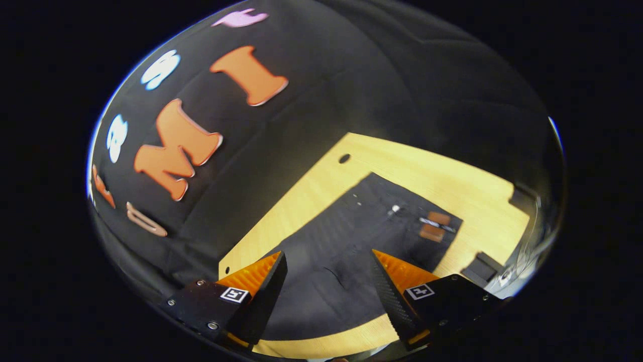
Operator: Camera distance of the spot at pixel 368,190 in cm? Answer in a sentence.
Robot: The range from the camera to the spot at pixel 368,190 is 41.0 cm.
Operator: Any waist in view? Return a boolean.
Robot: True
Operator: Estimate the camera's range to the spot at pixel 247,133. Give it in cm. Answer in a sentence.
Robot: By my estimate, the spot at pixel 247,133 is 51.6 cm from the camera.
